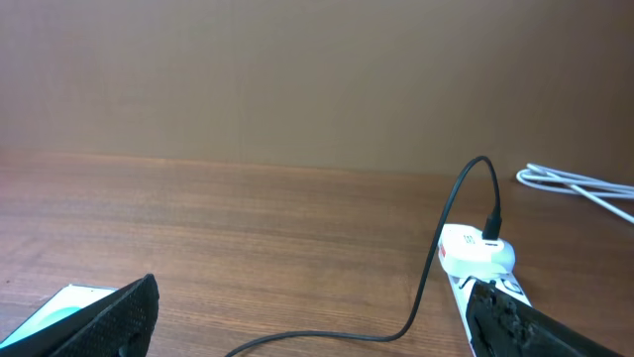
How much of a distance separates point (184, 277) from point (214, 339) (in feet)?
0.32

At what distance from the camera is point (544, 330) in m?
0.07

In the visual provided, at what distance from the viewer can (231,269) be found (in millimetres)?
376

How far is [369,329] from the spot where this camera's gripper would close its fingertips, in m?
0.24

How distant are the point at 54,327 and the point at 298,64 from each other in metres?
0.55

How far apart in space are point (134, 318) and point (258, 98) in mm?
555

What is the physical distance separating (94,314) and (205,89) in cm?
59.4

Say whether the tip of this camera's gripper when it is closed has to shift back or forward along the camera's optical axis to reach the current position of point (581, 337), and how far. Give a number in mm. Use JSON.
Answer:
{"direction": "back", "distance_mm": 32}

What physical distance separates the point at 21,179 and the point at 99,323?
2.321 feet

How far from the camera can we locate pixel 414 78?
21.92 inches

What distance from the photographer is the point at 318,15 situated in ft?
1.74

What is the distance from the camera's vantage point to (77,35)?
0.59 metres

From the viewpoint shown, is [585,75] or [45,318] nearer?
[45,318]

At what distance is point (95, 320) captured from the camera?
68 mm

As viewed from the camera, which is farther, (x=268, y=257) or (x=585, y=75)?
(x=585, y=75)

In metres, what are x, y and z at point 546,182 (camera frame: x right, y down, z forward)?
(0.431, 0.010, 0.591)

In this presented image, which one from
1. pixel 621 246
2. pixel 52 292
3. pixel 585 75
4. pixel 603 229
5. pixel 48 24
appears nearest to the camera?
pixel 52 292

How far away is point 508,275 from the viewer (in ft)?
1.09

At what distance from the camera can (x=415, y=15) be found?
514 mm

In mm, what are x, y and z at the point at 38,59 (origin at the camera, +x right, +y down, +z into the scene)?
(-535, -230, 618)

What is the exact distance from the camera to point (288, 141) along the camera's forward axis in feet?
2.07

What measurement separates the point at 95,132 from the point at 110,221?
0.31 meters

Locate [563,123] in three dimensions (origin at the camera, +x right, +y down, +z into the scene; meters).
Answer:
(0.441, -0.096, 0.563)

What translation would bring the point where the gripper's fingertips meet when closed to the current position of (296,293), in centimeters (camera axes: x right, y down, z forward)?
(-1.8, 8.8, 24.8)

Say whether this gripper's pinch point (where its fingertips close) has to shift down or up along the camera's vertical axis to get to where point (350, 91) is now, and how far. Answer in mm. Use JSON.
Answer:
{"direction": "up", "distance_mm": 189}

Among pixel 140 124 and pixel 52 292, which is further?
pixel 140 124

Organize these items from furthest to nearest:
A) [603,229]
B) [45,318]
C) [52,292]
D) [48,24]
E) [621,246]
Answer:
[48,24]
[603,229]
[621,246]
[52,292]
[45,318]
